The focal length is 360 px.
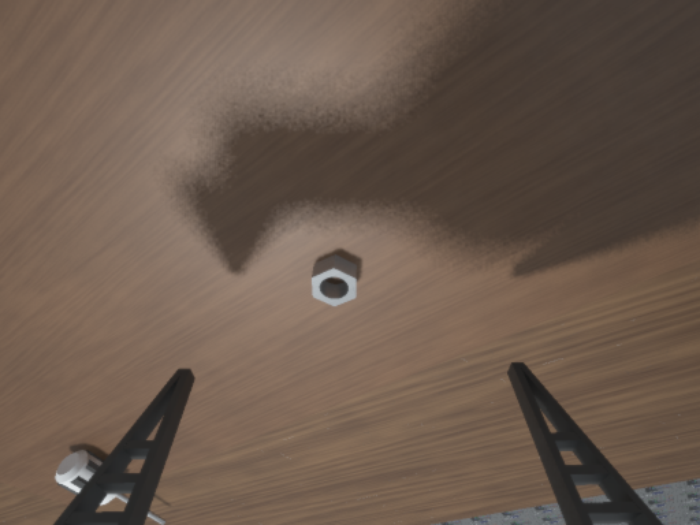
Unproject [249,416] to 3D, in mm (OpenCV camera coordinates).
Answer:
(-56, 86, 203)

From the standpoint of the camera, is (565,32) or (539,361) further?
(539,361)

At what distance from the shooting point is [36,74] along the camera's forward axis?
0.327 ft

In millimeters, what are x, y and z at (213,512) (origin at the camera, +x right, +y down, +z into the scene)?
(-109, 200, 292)

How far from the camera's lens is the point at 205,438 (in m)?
0.219

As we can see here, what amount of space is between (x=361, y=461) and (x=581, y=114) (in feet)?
0.727

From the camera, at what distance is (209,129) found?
0.108 metres

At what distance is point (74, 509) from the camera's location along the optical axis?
8.4cm

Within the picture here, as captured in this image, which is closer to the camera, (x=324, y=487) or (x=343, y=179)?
(x=343, y=179)

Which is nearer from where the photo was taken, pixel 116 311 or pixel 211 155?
pixel 211 155

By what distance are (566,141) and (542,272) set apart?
50 millimetres

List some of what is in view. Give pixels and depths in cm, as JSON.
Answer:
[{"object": "screwdriver", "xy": [81, 472], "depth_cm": 21.9}, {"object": "nut", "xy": [330, 289], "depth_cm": 14.0}]

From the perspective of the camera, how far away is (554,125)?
105mm

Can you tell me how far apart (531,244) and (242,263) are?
106mm

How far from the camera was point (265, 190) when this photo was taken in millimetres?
119

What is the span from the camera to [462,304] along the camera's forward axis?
148 millimetres

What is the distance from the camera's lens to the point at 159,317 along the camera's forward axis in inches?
6.18

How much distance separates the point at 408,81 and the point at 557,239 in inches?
3.01
